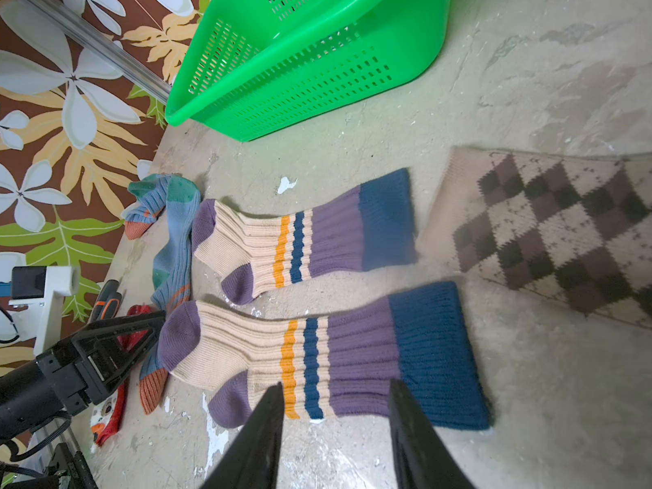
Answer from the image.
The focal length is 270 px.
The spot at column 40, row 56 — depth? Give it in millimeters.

602 mm

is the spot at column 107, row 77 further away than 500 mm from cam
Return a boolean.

true

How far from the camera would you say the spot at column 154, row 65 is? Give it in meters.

0.713 m

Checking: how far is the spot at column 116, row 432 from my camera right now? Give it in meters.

0.376 m

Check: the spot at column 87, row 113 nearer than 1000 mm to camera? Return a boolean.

true

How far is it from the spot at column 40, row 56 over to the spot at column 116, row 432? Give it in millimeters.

731 mm

